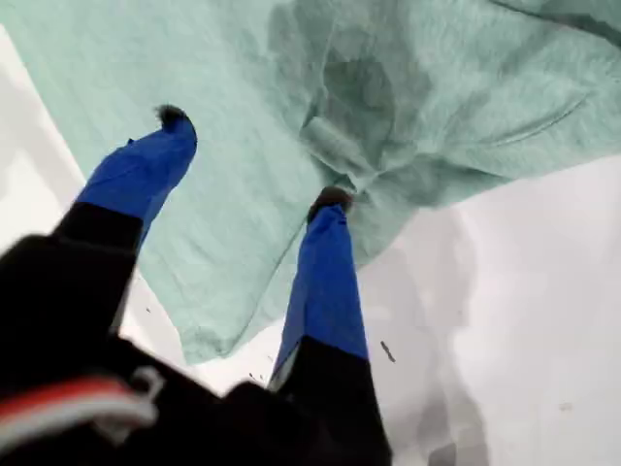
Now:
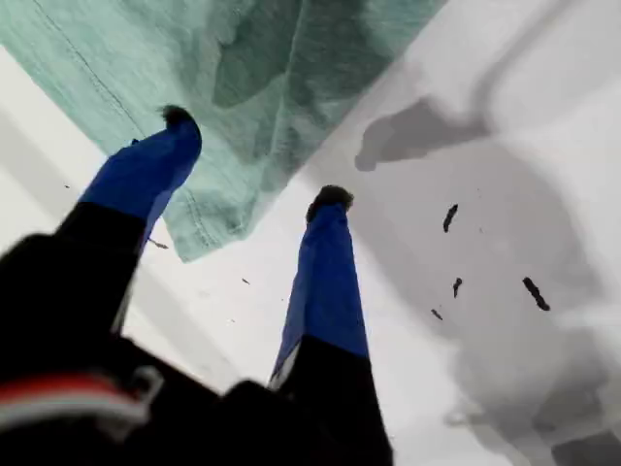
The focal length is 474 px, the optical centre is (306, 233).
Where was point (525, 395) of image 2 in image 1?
[389, 406]
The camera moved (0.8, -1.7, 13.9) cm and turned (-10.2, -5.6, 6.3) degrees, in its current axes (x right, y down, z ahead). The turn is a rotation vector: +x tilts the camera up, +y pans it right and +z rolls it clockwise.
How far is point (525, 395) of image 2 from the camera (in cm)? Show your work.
In image 1: (389, 406)
Lens distortion: small
Corrected for the turn = (389, 406) rotated by (10.2, 5.6, -6.3) degrees = (446, 306)
Shift in y = 306 − 395 = -89 px
Pixels from centre = 306 − 233 = 73 px
Depth = (focal length × move down − pixels from centre × move ahead) / shift = (474 × (-1.7) − 73 × 13.9) / (-89) = (-805.8 − 1014.7) / (-89) = -1820.5 / (-89) = 20.5 cm
